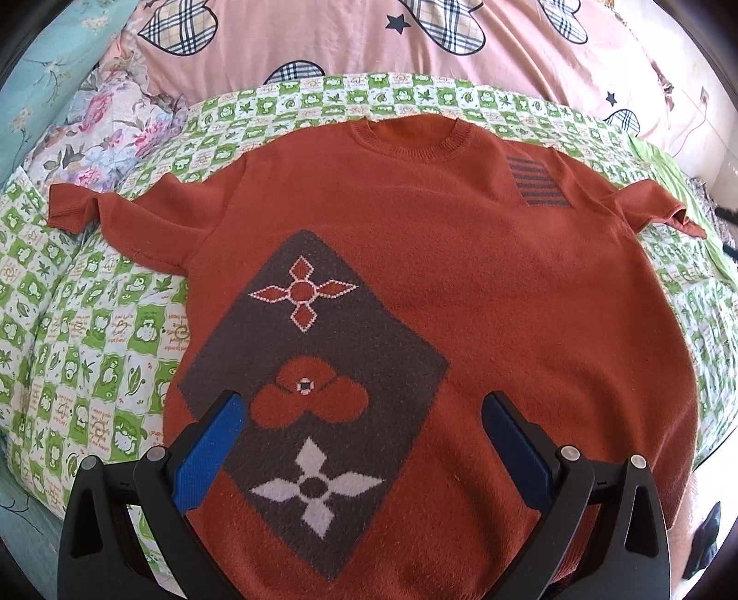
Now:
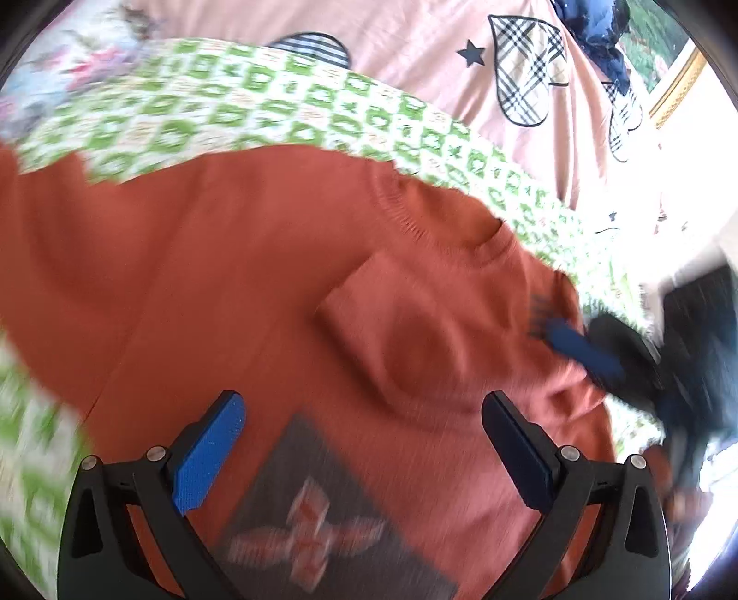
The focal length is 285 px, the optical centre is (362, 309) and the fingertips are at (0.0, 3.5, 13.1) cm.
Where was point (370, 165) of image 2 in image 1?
[349, 123]
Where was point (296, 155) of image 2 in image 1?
[298, 134]
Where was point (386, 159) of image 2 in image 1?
[362, 116]
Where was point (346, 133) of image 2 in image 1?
[334, 114]
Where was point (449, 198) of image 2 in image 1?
[410, 120]
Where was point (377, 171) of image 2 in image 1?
[355, 125]
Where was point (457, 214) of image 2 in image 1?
[420, 127]
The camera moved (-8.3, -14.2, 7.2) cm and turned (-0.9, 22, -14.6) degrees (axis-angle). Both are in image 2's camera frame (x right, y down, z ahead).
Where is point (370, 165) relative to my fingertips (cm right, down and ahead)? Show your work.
Match in image 1: (349, 123)
Lens distortion: too large to triangulate
Depth ≈ 24.1 cm
Right of the camera ≈ 0.7 cm
Down from the camera ≈ -13.5 cm
From the fingertips = (right, down, depth) − fingertips = (0.7, -13.5, 24.1) − (0.0, 3.5, 13.1) = (0.7, -17.0, 11.0) cm
Between the fingers? no
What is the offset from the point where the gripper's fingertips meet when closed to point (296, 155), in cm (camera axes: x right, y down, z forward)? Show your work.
Match in image 1: (298, 134)
Lens distortion: too large to triangulate
Depth ≈ 20.9 cm
Right of the camera ≈ -5.6 cm
Down from the camera ≈ -12.9 cm
From the fingertips = (right, down, depth) − fingertips = (-5.6, -12.9, 20.9) − (0.0, 3.5, 13.1) = (-5.6, -16.4, 7.8) cm
Between the fingers? no
